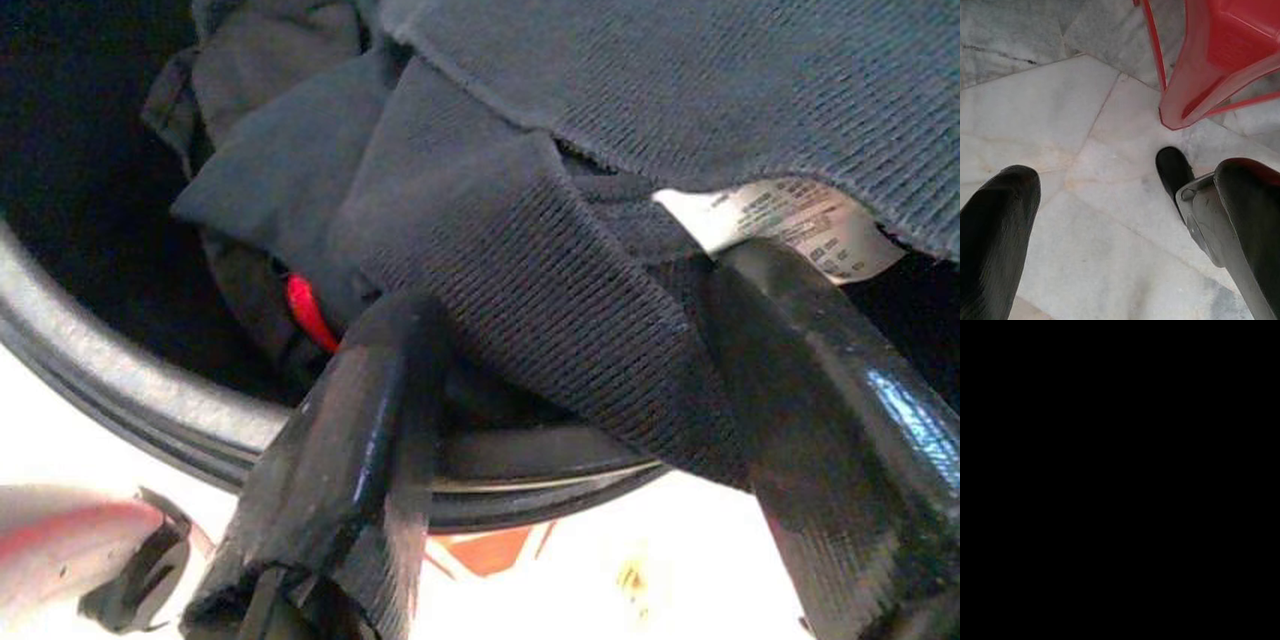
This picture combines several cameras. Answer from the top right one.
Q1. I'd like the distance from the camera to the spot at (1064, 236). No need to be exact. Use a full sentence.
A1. The distance from the camera to the spot at (1064, 236) is 27 in.

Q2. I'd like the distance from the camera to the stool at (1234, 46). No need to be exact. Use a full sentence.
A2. The distance from the camera to the stool at (1234, 46) is 8 in.

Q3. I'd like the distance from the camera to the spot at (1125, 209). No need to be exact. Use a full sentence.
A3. The distance from the camera to the spot at (1125, 209) is 26 in.

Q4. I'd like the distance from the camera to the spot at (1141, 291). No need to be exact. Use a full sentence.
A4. The distance from the camera to the spot at (1141, 291) is 27 in.

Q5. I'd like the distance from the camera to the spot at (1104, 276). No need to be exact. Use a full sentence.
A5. The distance from the camera to the spot at (1104, 276) is 27 in.

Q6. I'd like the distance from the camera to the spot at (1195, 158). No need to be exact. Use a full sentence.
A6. The distance from the camera to the spot at (1195, 158) is 25 in.

